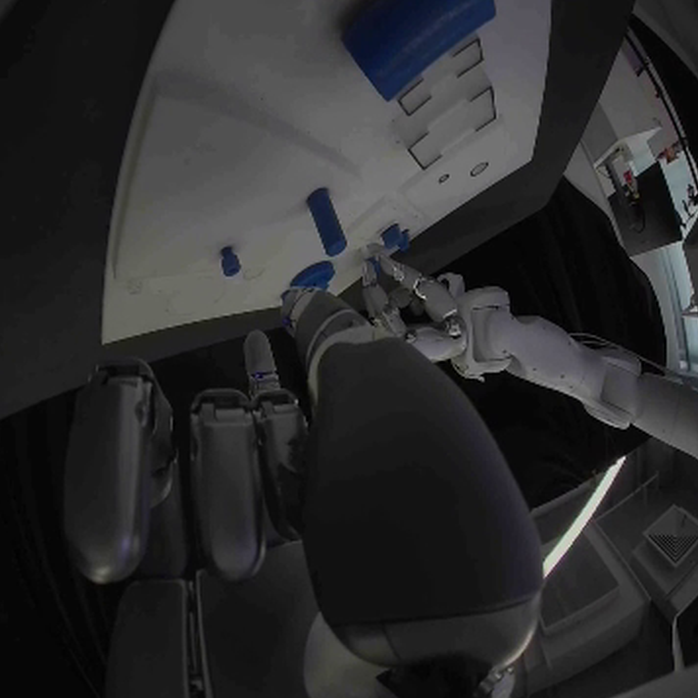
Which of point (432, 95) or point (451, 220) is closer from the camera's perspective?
point (432, 95)

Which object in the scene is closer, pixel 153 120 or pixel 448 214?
pixel 153 120

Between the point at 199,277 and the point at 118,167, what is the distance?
0.117 meters

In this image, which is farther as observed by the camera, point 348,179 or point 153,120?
point 348,179

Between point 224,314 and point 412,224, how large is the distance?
0.259m

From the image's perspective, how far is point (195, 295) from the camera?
0.226m

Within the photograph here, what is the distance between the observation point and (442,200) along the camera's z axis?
0.305 m

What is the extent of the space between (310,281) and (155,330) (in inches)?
7.37

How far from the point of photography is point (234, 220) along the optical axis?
15.3 centimetres

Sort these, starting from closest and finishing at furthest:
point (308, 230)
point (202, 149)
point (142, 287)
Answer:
point (202, 149), point (142, 287), point (308, 230)

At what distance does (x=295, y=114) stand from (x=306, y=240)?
4.74 inches

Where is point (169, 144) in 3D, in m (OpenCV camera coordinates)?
(-0.072, -0.070, 0.082)

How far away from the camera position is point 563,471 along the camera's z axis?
108.4cm

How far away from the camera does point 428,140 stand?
16.1 cm

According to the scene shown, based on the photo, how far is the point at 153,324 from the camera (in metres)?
0.220

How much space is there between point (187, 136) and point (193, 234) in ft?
0.204

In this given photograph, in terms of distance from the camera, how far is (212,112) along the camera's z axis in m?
0.085

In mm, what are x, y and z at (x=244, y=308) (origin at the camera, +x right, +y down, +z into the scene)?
(-133, -43, 322)

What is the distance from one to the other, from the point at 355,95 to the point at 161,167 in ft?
0.345

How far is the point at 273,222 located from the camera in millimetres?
179

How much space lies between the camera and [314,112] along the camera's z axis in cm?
12.5

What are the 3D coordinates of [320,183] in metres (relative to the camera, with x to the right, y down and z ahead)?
(-0.018, -0.090, 0.167)

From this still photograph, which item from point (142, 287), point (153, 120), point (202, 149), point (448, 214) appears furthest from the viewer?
point (448, 214)
